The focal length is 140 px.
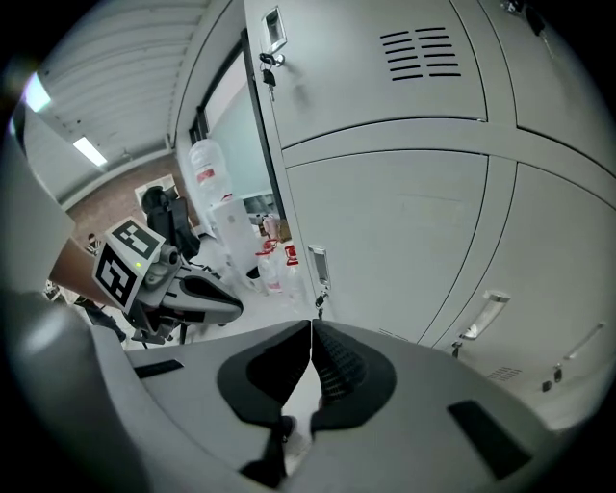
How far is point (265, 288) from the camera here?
50.33 inches

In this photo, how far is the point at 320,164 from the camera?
186mm

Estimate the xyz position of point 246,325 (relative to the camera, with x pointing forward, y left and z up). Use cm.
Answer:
(104.9, 52.6, -64.3)

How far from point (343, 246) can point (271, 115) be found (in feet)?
0.821

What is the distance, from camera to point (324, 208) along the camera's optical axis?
22.2 cm

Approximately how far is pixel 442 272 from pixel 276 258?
953 mm

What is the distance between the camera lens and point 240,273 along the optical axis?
1.344 meters

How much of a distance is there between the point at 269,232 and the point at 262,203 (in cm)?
62.8

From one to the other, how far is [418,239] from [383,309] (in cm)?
15.5

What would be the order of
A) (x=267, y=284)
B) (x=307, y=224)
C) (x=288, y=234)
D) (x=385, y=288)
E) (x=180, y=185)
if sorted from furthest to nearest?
(x=180, y=185)
(x=288, y=234)
(x=267, y=284)
(x=307, y=224)
(x=385, y=288)

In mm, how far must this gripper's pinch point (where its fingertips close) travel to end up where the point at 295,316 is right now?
1079

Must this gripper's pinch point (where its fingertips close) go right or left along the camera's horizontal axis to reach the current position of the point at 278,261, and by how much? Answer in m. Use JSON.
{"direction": "left", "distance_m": 0.219}

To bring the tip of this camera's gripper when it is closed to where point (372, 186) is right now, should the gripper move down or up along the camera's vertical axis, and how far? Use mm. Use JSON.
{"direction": "up", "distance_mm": 126}

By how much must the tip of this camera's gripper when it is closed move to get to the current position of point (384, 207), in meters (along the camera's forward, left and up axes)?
(0.056, -0.095, 0.101)

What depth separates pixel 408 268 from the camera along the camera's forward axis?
17.7cm

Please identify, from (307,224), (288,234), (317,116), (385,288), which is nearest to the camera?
(317,116)

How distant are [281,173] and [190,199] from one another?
4.531m

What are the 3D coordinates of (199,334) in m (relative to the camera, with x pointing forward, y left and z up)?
(0.999, 0.999, -0.783)

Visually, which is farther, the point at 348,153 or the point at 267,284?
the point at 267,284

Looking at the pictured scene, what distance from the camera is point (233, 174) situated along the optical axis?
1.864 meters

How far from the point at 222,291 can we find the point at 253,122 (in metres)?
1.656

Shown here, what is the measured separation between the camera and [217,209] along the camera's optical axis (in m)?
1.024

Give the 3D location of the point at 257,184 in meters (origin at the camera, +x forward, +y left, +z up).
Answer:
(1.593, 0.638, 0.743)

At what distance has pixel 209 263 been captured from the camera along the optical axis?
2191 mm

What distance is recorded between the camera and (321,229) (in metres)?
0.248

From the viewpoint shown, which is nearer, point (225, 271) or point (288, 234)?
point (288, 234)

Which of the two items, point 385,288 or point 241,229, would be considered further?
point 241,229
